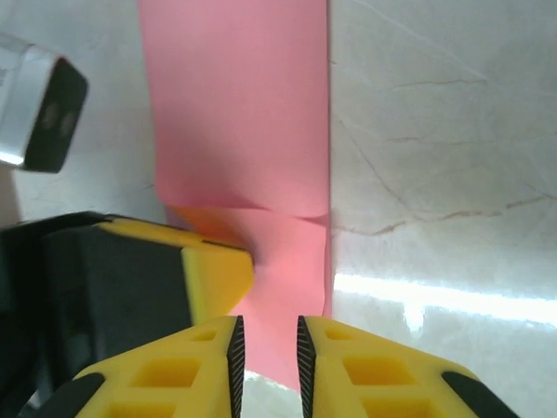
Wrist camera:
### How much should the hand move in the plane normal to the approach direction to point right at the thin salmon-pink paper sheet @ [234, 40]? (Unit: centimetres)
You'd move 1.4 centimetres left and 6.4 centimetres up.

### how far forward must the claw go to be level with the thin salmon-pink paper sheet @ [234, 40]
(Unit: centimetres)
Something like 8.8 centimetres.

